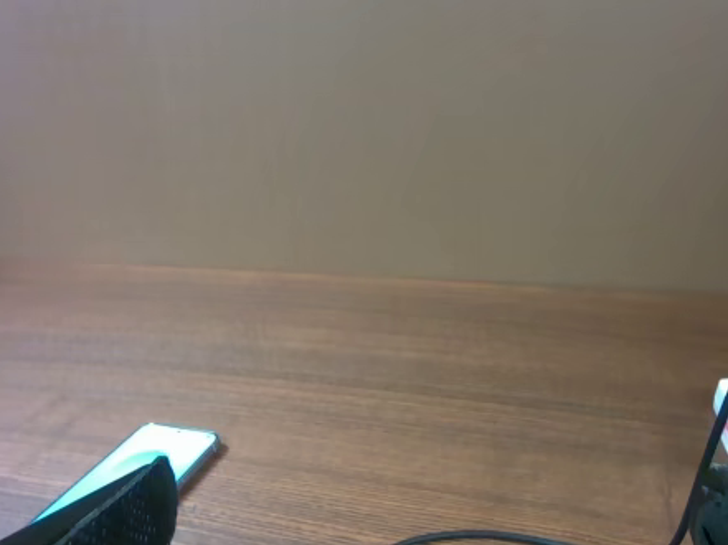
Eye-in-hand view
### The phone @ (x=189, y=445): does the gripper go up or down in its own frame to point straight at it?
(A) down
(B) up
(A)

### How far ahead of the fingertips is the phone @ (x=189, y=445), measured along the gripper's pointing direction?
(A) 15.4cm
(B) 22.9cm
(B)

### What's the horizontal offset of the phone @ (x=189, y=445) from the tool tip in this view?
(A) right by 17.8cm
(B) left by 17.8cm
(B)

